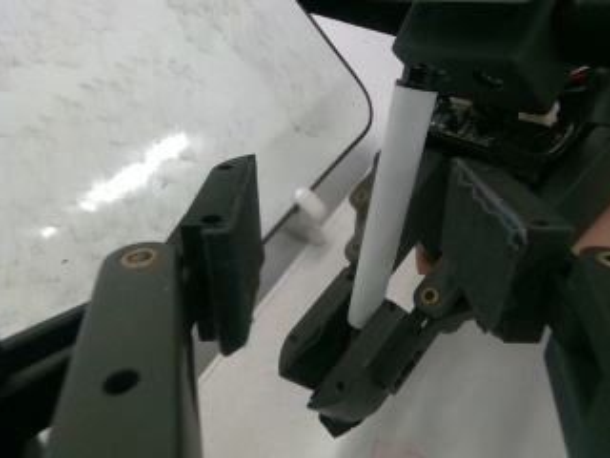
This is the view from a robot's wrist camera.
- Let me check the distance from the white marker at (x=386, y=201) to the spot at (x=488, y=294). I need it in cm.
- Around 4.4 cm
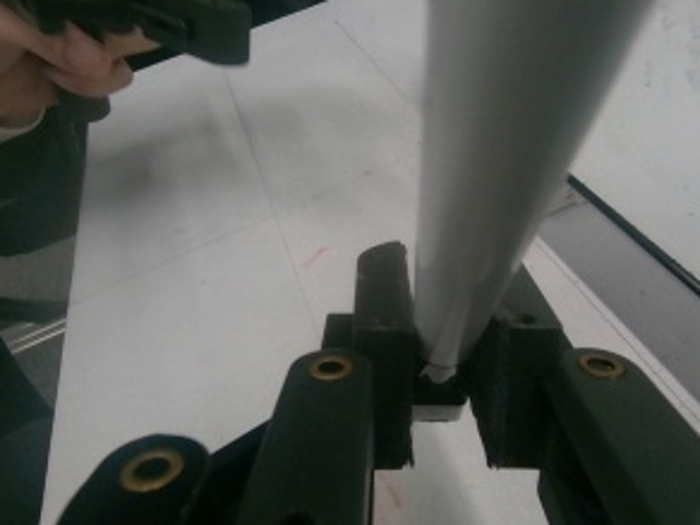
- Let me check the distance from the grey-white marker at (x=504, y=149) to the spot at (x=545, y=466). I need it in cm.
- Around 5.5 cm
